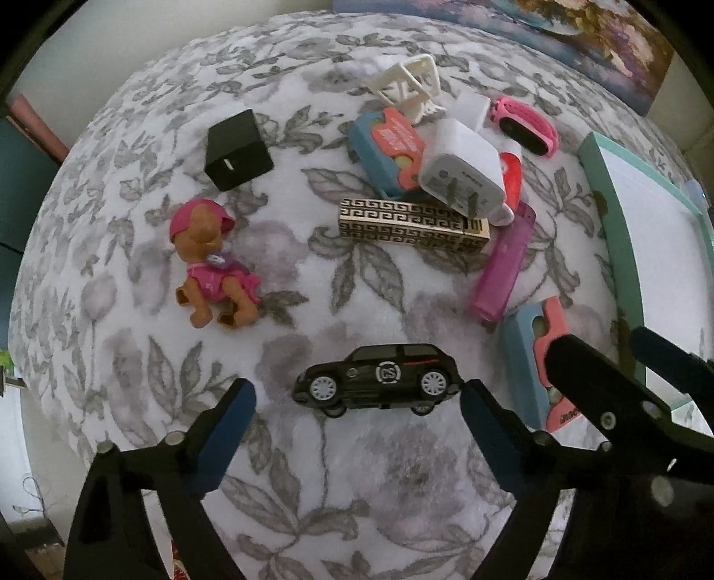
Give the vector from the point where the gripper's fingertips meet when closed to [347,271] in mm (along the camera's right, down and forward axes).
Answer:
(-4, -54, 16)

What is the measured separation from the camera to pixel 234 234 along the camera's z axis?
157 millimetres

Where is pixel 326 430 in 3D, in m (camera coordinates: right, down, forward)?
(-0.015, 0.064, 0.130)

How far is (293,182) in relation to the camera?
6.37 inches

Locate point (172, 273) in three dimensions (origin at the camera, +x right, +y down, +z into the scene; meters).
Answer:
(-0.123, -0.022, 0.154)

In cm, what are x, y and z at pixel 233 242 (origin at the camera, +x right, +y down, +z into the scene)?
(-7.6, -4.0, 15.6)

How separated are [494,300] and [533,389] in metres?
0.05

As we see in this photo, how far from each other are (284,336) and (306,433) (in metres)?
0.05

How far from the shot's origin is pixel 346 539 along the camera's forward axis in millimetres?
115

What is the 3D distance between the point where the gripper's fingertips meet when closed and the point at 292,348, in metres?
0.04

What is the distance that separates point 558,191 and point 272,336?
22.2 centimetres

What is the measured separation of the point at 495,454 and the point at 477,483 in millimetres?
72

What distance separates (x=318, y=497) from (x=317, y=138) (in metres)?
0.23

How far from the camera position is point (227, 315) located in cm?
14.0

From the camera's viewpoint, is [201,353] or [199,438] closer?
[199,438]

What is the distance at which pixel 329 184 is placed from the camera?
160 millimetres

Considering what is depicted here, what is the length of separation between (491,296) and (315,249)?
100 mm

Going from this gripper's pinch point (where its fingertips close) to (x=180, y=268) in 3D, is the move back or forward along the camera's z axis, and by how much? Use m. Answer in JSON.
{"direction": "forward", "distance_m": 0.024}

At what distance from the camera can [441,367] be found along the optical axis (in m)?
0.11

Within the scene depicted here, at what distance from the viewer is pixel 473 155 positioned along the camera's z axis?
105 millimetres

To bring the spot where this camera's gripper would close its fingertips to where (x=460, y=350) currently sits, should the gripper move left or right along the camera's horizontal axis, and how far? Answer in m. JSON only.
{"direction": "right", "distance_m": 0.055}

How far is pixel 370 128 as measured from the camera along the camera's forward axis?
0.15 metres

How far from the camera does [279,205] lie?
0.521ft

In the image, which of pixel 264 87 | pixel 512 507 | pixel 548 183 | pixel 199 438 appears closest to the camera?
pixel 199 438

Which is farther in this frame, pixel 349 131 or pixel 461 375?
pixel 349 131

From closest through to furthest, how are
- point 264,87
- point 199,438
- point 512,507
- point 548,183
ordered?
point 199,438 → point 512,507 → point 548,183 → point 264,87

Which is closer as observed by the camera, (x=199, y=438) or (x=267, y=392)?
(x=199, y=438)
